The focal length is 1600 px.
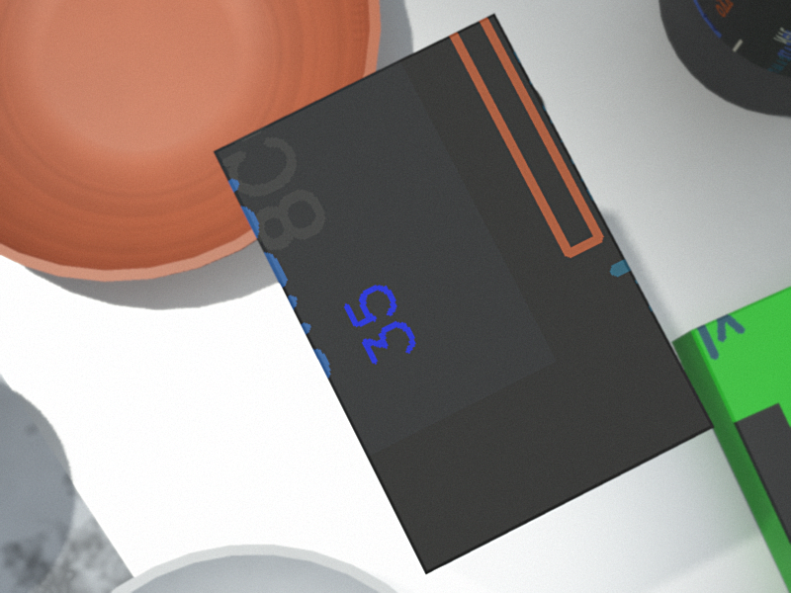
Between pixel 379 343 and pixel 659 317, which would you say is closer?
pixel 379 343

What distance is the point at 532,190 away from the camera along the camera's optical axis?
312mm

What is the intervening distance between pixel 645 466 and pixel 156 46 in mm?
190

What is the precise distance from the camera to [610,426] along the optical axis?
306 mm

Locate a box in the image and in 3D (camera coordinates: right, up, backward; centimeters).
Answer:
(462, 293), at (1.3, 0.1, -31.0)

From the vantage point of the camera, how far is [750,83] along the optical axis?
45.4 cm

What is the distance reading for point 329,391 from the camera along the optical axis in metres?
0.467

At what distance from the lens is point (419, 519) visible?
0.998 ft

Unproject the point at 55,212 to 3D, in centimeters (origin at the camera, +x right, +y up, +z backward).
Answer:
(-9.8, 2.4, -46.2)

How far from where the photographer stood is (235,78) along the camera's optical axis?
1.559 feet

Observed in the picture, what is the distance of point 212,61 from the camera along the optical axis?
47.6 cm

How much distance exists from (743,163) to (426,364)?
0.201m

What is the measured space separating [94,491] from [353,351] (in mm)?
180

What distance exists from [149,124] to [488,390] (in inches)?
7.94

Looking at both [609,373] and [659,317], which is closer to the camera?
[609,373]

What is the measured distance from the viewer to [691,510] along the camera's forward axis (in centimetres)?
46.2

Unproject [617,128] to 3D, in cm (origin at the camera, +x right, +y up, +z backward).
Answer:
(6.6, 5.0, -47.7)

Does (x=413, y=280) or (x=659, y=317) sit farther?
(x=659, y=317)
